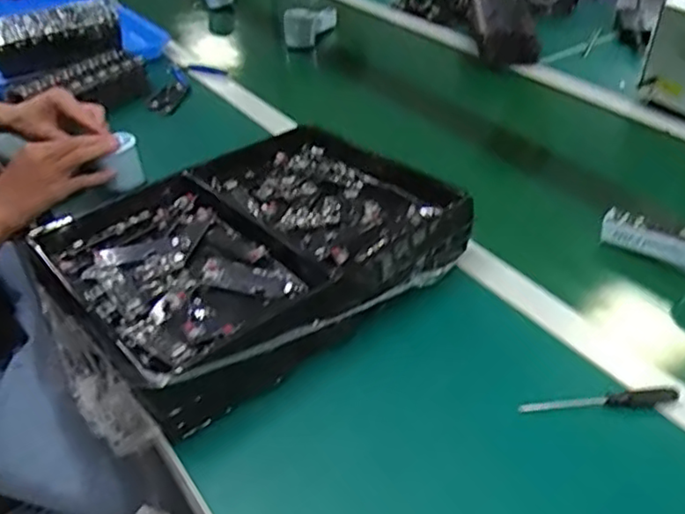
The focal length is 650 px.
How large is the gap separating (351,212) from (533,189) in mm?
1313

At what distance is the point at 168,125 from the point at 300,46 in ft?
1.28

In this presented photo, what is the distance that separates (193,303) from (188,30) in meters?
1.11

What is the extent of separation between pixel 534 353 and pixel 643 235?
0.18 meters

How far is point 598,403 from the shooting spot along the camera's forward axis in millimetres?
546

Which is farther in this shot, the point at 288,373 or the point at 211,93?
the point at 211,93

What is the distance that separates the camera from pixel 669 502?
21.14 inches

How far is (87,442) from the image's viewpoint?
31.06 inches

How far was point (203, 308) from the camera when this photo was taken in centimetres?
57.4

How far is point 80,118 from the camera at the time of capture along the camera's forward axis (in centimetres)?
88.8

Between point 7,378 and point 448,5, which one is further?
point 448,5

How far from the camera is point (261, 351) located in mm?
537

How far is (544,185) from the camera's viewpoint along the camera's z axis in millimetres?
1861

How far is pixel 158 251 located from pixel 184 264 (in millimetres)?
35

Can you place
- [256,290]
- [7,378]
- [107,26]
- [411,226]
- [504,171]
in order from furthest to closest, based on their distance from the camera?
[504,171]
[107,26]
[7,378]
[411,226]
[256,290]

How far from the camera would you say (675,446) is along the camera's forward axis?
0.54 m

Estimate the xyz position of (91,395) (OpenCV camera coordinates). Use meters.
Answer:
(-0.250, 0.138, 0.645)

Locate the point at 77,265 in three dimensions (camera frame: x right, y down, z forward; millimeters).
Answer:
(-267, 8, 654)

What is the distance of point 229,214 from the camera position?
2.292 ft

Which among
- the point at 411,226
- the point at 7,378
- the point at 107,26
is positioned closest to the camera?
the point at 411,226

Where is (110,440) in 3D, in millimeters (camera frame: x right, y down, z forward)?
(-220, 174, 616)

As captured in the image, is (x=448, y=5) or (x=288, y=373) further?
(x=448, y=5)

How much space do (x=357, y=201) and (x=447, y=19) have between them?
86.5cm
